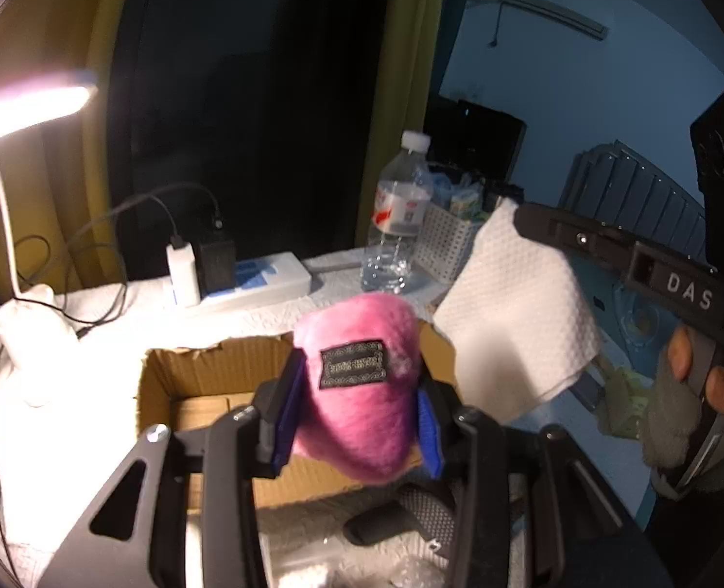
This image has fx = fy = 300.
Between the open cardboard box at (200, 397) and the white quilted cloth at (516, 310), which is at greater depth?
open cardboard box
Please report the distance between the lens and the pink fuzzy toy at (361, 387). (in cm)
9.1
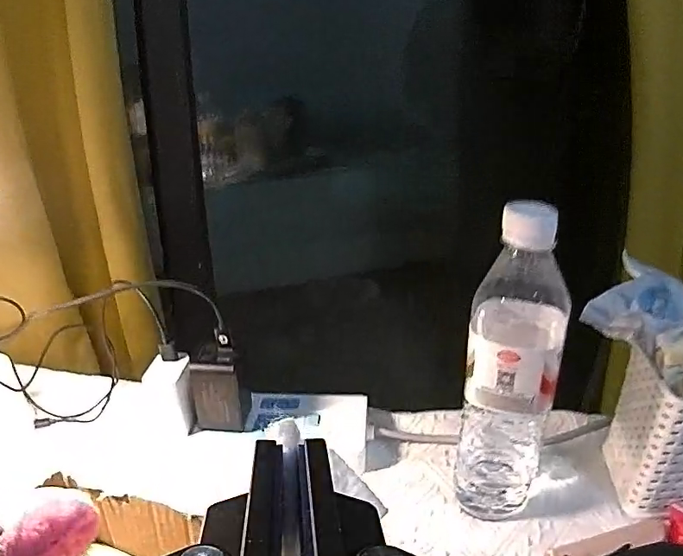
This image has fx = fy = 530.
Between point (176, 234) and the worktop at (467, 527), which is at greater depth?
point (176, 234)
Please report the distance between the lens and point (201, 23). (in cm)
67.4
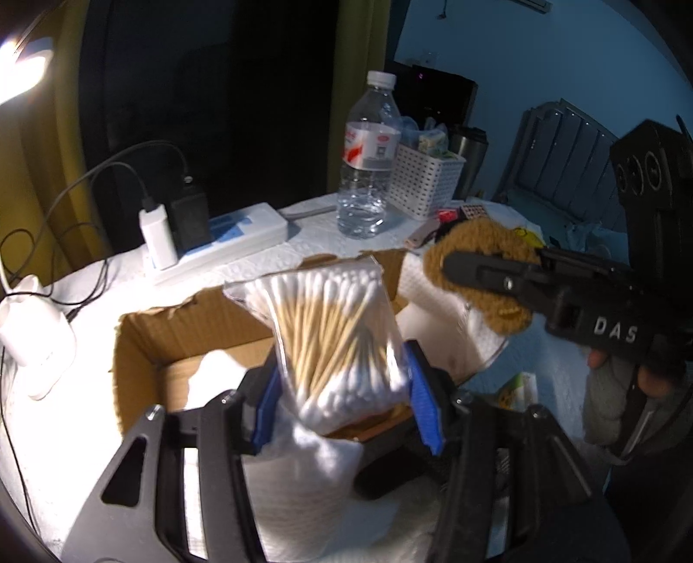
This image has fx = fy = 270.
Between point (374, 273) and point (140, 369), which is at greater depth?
point (140, 369)
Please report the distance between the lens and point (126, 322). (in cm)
14.1
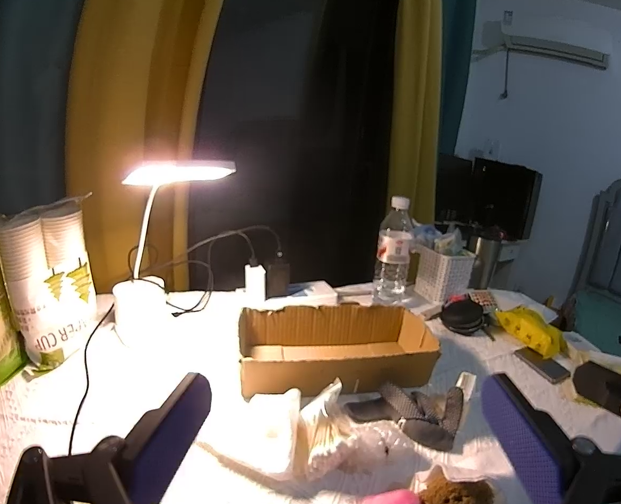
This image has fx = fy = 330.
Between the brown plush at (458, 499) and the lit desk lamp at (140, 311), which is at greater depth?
lit desk lamp
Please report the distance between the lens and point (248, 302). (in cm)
57.1
